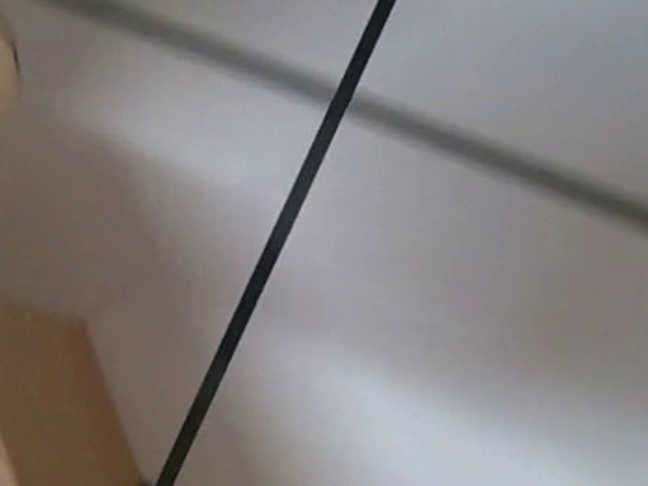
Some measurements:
<question>Please tell me the depth of the surface at x=344, y=360 as seen from the camera.</question>
<answer>0.160 metres</answer>
<question>Is the gap between the camera and the surface at x=203, y=325 smaller than 0.1 metres? (Y/N)</question>
<answer>N</answer>
<question>What distance is the surface at x=227, y=169 from the camera at?</question>
<answer>0.173 metres</answer>
<question>Please report the distance between the lens and the surface at x=305, y=99.</question>
<answer>0.173 metres</answer>
<question>From the camera, how far is the surface at x=429, y=268?</question>
<answer>0.161 metres</answer>
